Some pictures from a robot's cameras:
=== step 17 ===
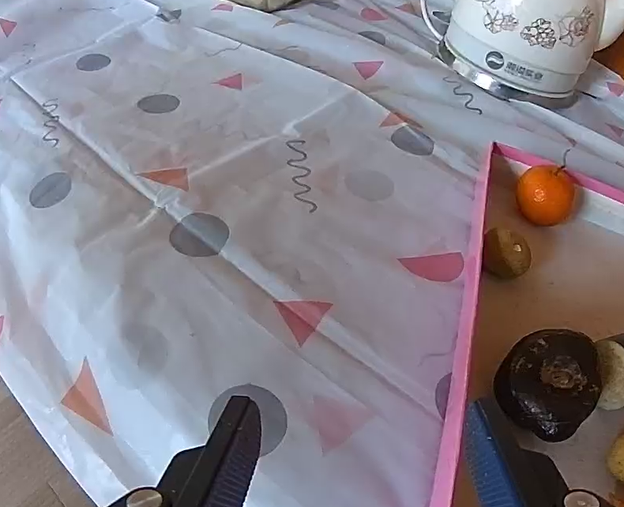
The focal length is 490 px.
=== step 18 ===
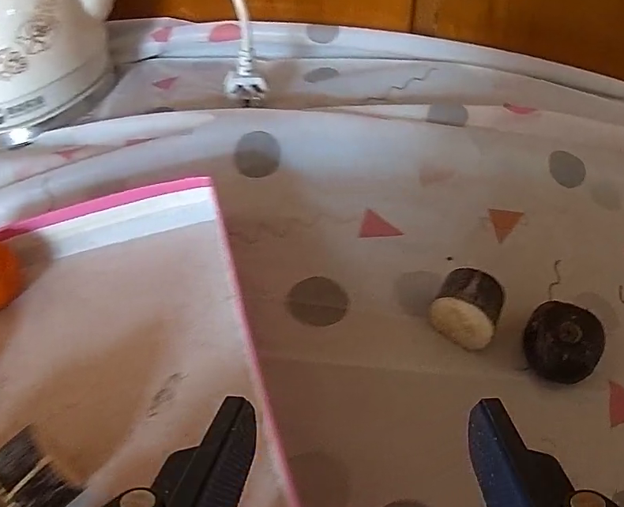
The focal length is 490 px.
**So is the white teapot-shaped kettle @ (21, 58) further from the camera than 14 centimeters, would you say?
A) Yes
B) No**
A

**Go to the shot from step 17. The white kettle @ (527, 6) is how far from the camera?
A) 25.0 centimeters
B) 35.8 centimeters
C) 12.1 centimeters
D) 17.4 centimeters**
B

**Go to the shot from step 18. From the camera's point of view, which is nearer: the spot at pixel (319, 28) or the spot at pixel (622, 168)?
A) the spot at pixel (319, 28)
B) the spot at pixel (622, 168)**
B

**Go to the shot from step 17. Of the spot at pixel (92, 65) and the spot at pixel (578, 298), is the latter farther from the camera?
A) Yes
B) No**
B

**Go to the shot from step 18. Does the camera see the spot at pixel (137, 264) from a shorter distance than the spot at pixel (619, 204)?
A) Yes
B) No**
A

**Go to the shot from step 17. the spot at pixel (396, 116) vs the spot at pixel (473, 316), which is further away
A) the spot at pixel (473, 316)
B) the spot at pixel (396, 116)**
B

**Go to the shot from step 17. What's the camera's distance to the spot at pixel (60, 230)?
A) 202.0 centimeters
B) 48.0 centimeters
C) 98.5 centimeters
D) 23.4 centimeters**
D

